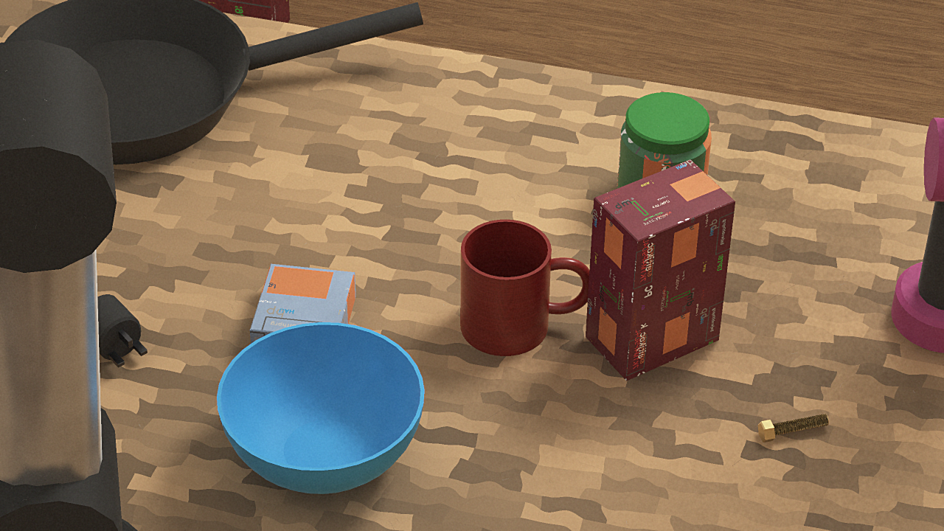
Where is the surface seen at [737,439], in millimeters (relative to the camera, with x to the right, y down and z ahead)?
(214, 140, 1711)

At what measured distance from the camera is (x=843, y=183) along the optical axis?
194.9 cm

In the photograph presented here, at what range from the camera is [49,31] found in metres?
2.06

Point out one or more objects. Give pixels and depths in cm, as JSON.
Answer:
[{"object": "plug", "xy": [117, 330], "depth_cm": 175.0}, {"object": "mug", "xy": [515, 301], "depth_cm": 173.8}]

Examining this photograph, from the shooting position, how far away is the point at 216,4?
337.4cm

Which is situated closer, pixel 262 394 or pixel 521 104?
pixel 262 394

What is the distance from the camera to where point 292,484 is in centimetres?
161.3

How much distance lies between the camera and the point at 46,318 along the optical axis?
52.97 inches

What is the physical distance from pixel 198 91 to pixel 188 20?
8.8cm

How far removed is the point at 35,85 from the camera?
50.29 inches

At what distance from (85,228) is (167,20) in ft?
2.76

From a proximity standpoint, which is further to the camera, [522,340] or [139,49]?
[139,49]

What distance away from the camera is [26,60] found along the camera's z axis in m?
1.30

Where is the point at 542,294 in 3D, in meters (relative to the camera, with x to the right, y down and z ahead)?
(0.058, 0.024, 1.753)

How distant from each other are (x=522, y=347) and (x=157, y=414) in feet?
1.00

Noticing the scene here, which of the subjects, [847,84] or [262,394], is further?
[847,84]

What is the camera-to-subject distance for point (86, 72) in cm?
132.0

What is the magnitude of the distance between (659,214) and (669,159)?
7.16 inches
